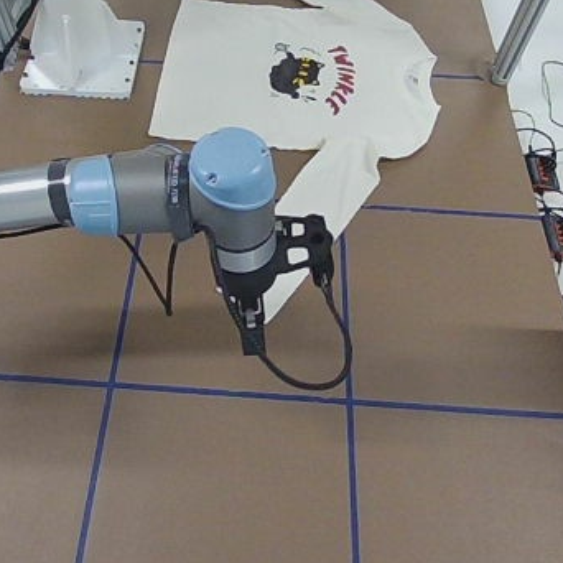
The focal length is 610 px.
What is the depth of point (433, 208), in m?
1.237
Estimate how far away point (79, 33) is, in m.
1.346
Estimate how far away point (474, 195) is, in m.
1.259
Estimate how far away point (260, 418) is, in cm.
99.3
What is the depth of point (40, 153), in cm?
131.2
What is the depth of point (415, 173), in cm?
129.3
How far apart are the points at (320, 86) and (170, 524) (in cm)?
97.3
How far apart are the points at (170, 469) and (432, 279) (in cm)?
58.4
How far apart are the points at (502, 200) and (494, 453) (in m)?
0.518
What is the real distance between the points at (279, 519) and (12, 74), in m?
1.124
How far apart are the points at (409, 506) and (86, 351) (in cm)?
57.5
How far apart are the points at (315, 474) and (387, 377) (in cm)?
20.6
